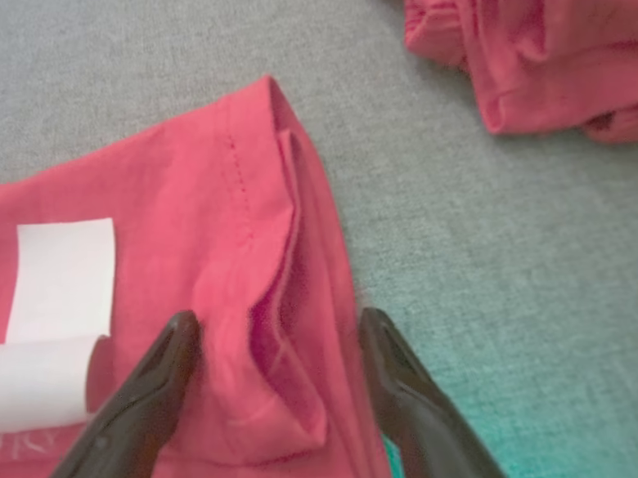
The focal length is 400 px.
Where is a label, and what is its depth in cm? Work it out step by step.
Pixel: (63, 282)
Edge pixels: (16, 431), (69, 222)
Size in pixels = sqrt((69 - 16)^2 + (431 - 222)^2) = 216 px
True size ≈ 5.9 cm
Depth = focal length * true size / size in pixels = 400 * 5.9 / 216 = 10.9 cm
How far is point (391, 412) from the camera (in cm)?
7.9
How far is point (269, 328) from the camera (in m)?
0.093
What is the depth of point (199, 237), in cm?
11.0
